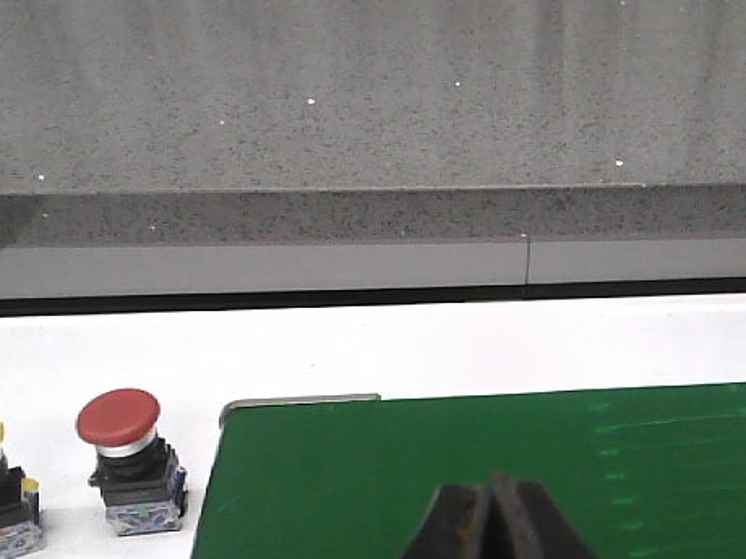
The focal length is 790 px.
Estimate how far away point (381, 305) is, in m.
0.591
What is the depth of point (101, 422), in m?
0.386
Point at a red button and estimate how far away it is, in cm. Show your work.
Position in the image: (117, 417)
Endpoints: (78, 418), (156, 418)
Size in the image = 156 - 78 = 78 px
True size ≈ 3.6 cm
Distance from the camera = focal length × true size / size in the image = 790 × 3.6 / 78 = 36.5 cm
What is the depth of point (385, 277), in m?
0.586
